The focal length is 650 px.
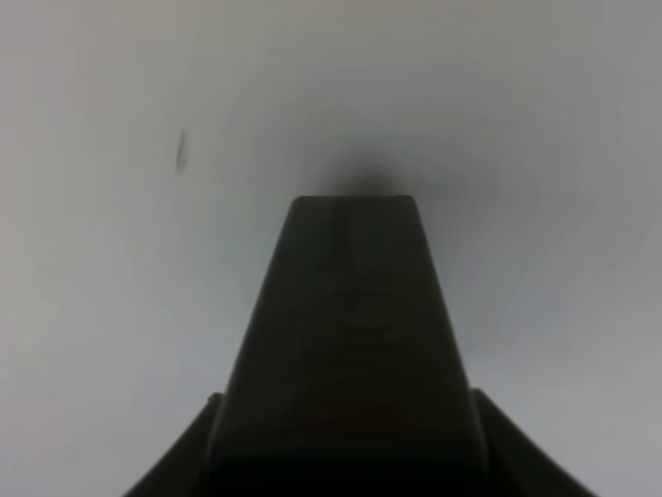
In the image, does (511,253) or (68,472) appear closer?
(511,253)

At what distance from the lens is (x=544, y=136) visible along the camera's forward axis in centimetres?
17.0

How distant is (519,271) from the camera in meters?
0.186

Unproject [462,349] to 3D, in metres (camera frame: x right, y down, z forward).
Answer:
(0.040, 0.030, 0.197)

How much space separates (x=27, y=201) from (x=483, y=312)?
0.136m

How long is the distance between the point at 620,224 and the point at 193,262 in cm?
12.0

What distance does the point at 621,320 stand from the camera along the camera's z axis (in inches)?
7.44

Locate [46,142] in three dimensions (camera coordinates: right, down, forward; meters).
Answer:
(-0.079, -0.029, 0.183)

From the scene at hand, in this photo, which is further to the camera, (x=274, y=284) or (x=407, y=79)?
(x=407, y=79)

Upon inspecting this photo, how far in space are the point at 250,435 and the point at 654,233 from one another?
14.1 cm

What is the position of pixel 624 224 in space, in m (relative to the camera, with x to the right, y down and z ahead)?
(0.079, -0.007, 0.178)

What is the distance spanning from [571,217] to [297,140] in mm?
77

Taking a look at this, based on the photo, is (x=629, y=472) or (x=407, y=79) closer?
(x=407, y=79)

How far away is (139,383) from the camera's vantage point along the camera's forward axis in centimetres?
21.3

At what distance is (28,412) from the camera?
0.726 ft

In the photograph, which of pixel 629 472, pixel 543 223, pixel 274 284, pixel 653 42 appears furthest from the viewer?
pixel 629 472

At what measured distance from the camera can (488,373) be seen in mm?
200

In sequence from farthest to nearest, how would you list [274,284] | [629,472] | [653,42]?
[629,472] → [653,42] → [274,284]

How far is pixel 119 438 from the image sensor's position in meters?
0.222

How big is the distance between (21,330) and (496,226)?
149 mm

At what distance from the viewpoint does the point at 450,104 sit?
0.555ft

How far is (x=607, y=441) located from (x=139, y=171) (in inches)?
6.43

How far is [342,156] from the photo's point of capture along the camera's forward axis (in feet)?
0.581
